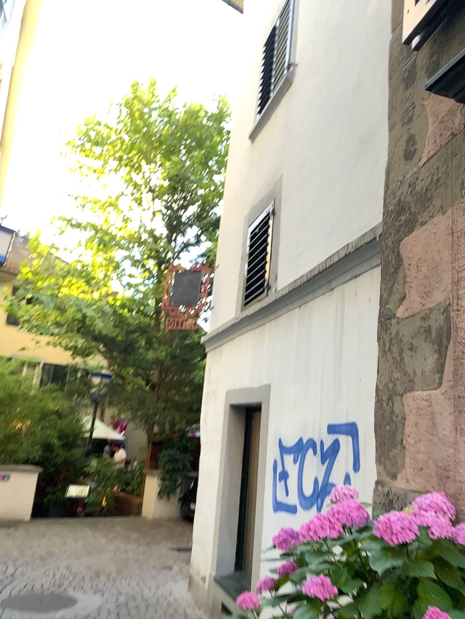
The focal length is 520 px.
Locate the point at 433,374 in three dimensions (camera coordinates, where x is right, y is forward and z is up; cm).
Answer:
(71, 181, -25)

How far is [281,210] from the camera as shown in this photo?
493 centimetres

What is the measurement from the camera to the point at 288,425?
12.7 ft

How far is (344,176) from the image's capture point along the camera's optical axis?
11.8 ft

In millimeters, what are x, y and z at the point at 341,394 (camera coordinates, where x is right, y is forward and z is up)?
(669, 3154, -556)

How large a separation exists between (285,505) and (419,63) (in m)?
2.90

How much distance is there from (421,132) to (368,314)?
115cm

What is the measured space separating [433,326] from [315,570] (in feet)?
3.04

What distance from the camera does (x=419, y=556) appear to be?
129 cm

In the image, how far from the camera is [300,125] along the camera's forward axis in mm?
4703

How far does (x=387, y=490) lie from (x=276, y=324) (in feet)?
8.38

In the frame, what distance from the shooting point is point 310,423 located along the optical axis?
3520 millimetres

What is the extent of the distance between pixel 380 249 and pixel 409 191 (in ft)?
0.93

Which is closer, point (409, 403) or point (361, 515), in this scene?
point (361, 515)

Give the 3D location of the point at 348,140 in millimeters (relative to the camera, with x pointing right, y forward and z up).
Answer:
(815, 3607, 1133)

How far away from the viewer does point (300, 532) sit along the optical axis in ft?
4.88

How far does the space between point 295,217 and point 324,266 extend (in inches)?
43.8

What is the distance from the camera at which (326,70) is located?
4.22 m

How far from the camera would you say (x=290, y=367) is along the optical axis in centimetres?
401
